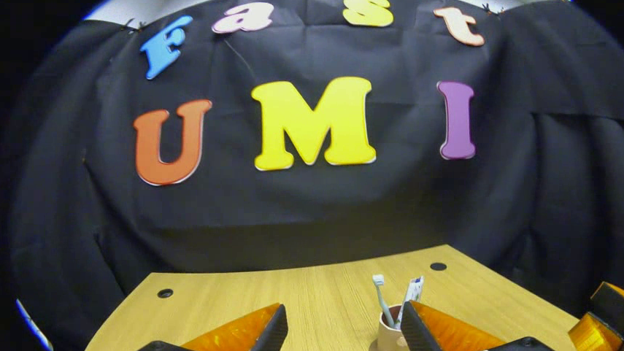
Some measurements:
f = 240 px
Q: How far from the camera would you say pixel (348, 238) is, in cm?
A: 55 cm
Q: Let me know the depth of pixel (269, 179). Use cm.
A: 55 cm
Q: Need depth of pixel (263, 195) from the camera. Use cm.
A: 54 cm
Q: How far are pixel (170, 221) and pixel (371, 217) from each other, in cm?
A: 52 cm
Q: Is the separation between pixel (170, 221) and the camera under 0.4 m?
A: no
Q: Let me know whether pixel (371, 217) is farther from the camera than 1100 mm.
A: no
